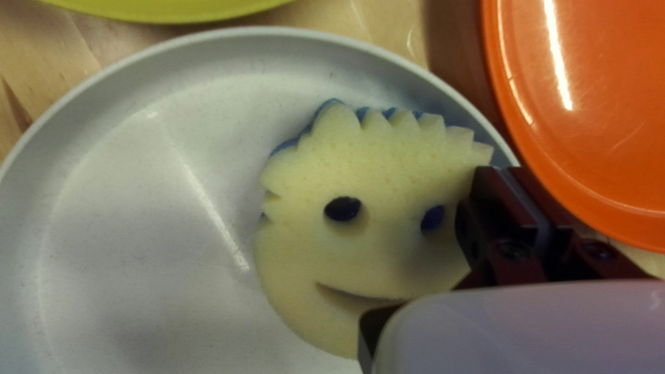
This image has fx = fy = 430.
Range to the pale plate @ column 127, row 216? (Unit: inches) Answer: It's 7.3 inches away.
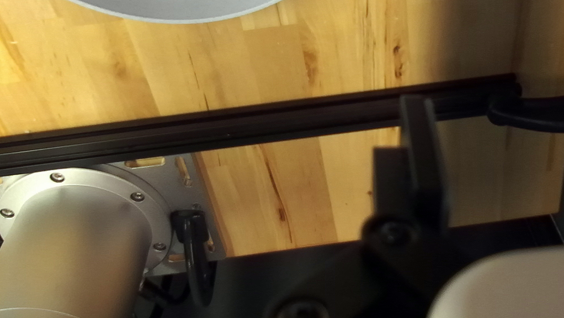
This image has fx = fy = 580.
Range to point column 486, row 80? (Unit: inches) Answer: It's 15.5 inches away.
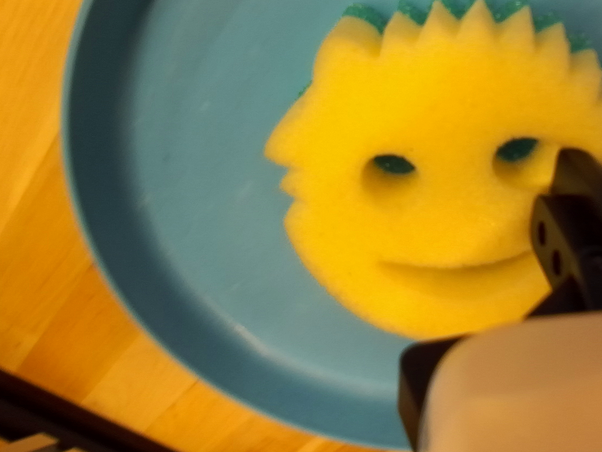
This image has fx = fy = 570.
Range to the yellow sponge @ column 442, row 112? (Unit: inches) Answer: It's 5.6 inches away.
